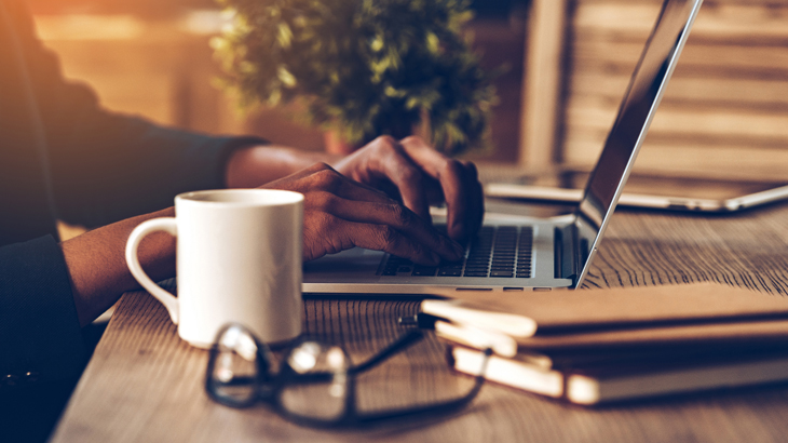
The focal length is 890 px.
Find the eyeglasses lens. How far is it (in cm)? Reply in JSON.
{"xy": [316, 381], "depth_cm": 52.4}
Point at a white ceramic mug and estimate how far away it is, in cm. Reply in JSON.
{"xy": [230, 263], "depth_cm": 55.1}
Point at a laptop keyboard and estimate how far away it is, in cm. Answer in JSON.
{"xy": [478, 256], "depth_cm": 77.6}
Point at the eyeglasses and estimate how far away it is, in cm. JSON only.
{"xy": [307, 380], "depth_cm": 52.0}
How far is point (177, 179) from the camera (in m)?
1.159
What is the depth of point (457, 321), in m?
0.550
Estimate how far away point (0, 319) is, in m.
0.616
